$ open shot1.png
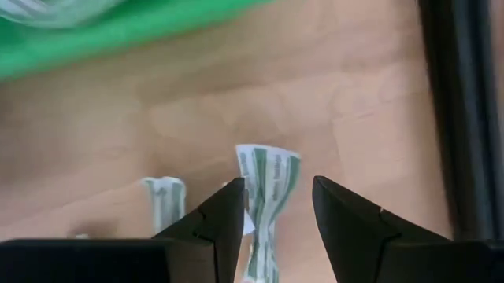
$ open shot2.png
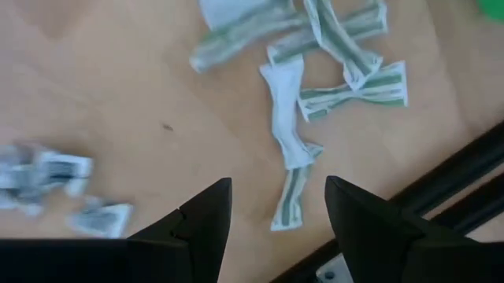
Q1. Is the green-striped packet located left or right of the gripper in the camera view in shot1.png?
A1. left

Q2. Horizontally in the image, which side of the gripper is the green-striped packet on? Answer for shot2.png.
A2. right

